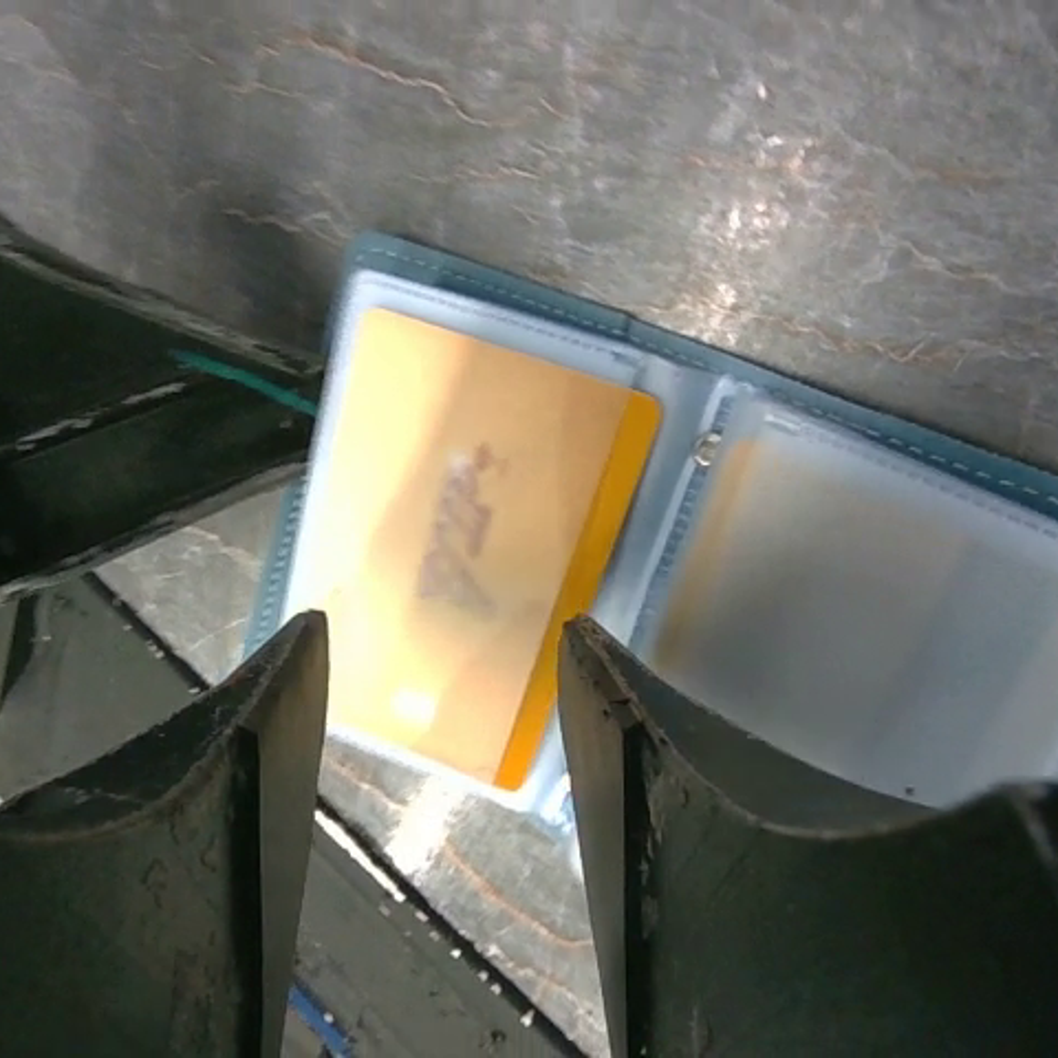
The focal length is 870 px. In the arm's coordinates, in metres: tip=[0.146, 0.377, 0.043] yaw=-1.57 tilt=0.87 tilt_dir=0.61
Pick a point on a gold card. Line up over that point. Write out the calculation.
Gold card: at (483, 472)
Where the gripper would land: (483, 613)
Offset right in the image ≈ 0.001 m
Offset up in the image ≈ 0.027 m
Image right, in the arm's axes = (cos(yaw), sin(yaw)) = (cos(-1.57), sin(-1.57)) = (0.001, -1.000)
Image up, in the arm's axes = (-sin(yaw), cos(yaw)) = (1.000, 0.001)
Move = offset right × image right + offset up × image up = 0.001 × (0.001, -1.000) + 0.027 × (1.000, 0.001) = (0.027, -0.001) m
New position = tip + move = (0.146, 0.377) + (0.027, -0.001) = (0.173, 0.376) m
Length of the move = √(0.027² + (-0.001)²) = 0.027 m
Lined up already (within 0.02 m)? 0.027 ≥ 0.02, so no
